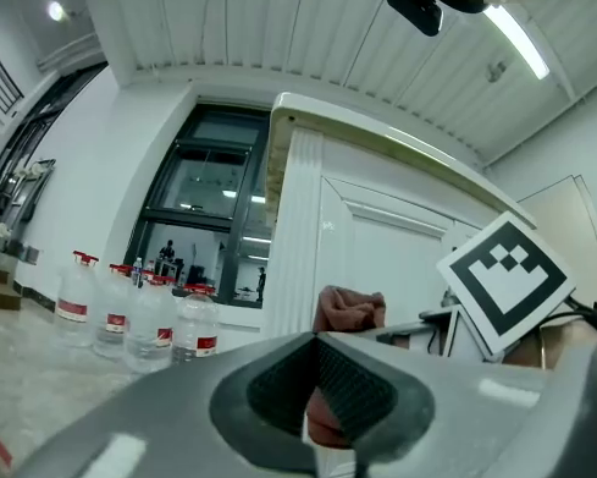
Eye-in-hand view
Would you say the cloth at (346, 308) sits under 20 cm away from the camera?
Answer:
Yes
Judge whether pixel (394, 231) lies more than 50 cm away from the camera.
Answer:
No
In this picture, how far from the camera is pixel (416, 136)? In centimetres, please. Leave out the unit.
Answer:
187.7
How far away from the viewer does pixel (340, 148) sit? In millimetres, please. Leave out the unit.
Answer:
283
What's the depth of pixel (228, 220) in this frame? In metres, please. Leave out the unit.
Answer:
1.523
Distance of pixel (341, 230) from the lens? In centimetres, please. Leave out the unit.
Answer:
23.7
